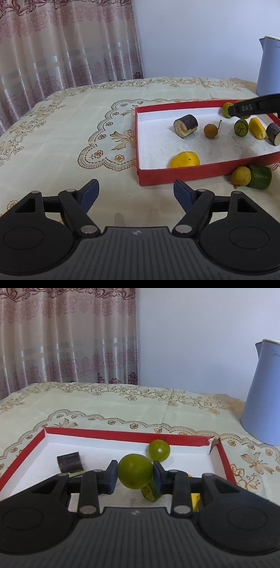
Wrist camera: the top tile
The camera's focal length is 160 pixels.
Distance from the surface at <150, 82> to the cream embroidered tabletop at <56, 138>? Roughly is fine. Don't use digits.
Forty centimetres.
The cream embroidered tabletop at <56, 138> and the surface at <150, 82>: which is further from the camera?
The surface at <150, 82>.
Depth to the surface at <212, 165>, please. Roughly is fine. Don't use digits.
Twenty centimetres.
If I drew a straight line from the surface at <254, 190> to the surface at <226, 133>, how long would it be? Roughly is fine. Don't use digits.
Fourteen centimetres.
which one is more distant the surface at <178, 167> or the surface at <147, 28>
The surface at <147, 28>.
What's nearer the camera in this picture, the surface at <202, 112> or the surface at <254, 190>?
The surface at <254, 190>.
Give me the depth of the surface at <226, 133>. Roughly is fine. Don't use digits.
Twenty-nine centimetres.
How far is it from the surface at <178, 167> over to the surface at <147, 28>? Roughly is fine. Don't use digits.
One hundred twenty-nine centimetres.
